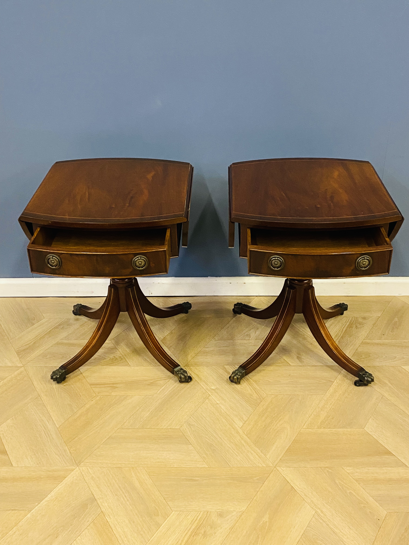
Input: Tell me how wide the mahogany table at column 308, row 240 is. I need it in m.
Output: Approximately 0.449 meters
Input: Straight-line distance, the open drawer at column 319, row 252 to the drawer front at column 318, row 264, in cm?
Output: Approximately 3.1 centimeters
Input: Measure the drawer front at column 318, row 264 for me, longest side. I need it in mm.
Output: Approximately 371 millimeters
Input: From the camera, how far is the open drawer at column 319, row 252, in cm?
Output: Approximately 183.8 centimeters
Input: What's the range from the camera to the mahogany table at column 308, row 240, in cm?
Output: Approximately 194.7 centimeters
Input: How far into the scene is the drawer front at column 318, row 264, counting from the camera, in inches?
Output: Approximately 72.6 inches
